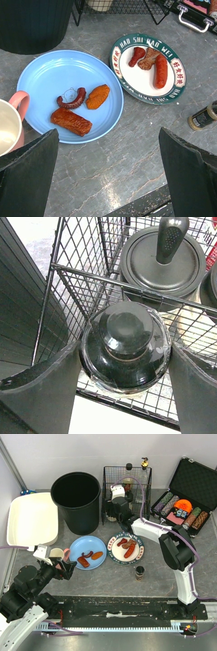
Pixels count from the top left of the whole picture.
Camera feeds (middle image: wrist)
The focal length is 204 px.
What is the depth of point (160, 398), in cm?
25.0
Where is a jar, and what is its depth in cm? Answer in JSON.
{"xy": [125, 348], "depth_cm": 9.4}
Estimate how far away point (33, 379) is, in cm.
7.9
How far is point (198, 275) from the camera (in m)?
0.142
